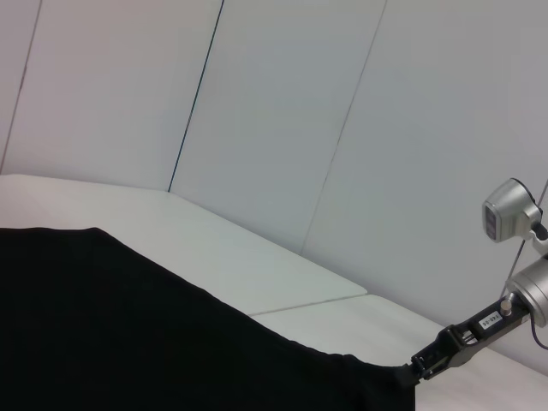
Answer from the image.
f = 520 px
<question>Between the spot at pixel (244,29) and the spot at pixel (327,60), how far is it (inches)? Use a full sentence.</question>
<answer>From the spot at pixel (327,60) to the spot at pixel (244,29) it is 8.4 inches.</answer>
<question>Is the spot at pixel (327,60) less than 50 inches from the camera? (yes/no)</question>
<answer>yes</answer>
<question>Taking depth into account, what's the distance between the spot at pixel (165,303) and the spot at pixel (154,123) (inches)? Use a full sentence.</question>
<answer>The 3D distance between the spot at pixel (165,303) and the spot at pixel (154,123) comes to 25.0 inches.</answer>
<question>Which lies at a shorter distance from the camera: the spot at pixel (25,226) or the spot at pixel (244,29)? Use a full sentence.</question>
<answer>In the comparison between the spot at pixel (25,226) and the spot at pixel (244,29), the closer to the camera is the spot at pixel (25,226).</answer>
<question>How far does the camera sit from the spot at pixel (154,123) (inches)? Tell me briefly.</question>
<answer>The depth of the spot at pixel (154,123) is 44.5 inches.</answer>
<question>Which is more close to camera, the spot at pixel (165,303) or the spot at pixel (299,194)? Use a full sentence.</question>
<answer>Of the spot at pixel (165,303) and the spot at pixel (299,194), the camera is closer to the spot at pixel (165,303).</answer>
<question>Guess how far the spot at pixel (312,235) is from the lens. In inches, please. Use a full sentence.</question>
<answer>Along the camera's viewing axis, the spot at pixel (312,235) is 40.7 inches out.</answer>
